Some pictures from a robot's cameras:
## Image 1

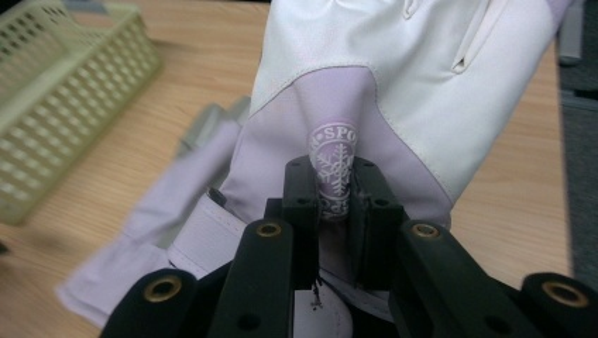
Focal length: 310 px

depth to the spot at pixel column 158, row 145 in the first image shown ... 35.4cm
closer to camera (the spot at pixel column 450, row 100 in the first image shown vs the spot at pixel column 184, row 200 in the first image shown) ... the spot at pixel column 450, row 100 in the first image shown
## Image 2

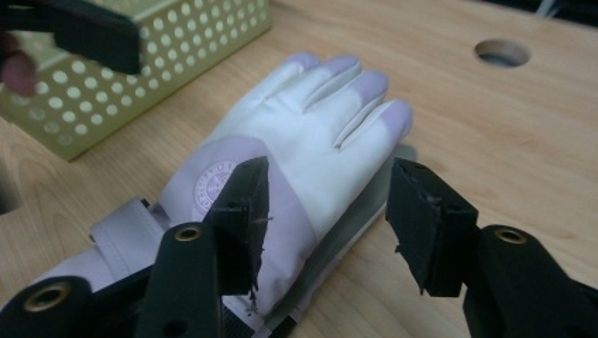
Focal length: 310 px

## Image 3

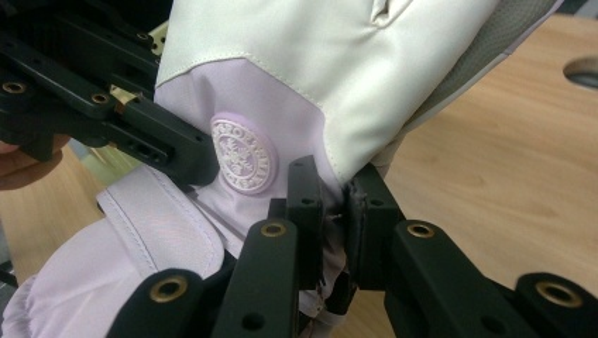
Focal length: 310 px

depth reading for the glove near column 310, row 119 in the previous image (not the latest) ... 17.1cm
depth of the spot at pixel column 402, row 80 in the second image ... 29.7cm
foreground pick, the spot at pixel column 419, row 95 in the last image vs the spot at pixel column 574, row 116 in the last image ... the spot at pixel column 419, row 95 in the last image
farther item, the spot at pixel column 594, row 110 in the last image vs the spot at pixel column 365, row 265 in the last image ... the spot at pixel column 594, row 110 in the last image
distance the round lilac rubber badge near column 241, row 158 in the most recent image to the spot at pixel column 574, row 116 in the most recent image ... 31.4cm
